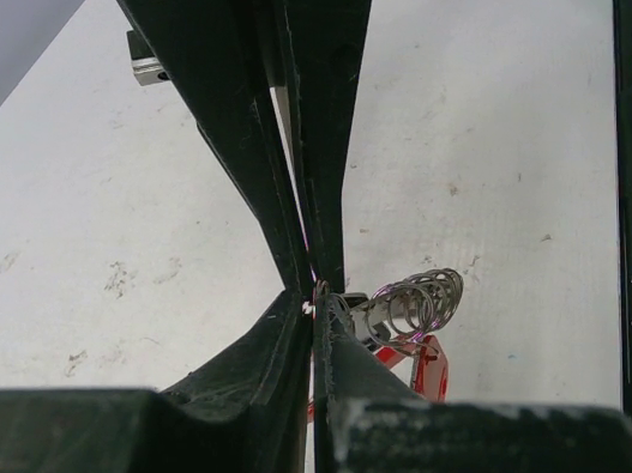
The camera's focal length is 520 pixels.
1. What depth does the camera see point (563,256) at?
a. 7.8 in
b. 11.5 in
b
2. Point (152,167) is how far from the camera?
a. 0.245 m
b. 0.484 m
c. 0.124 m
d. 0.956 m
b
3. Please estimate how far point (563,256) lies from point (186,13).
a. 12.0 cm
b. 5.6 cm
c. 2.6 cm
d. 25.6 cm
d
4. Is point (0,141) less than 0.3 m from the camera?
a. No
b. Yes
a
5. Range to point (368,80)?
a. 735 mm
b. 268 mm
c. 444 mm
c
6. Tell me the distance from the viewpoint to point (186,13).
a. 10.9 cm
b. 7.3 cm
a
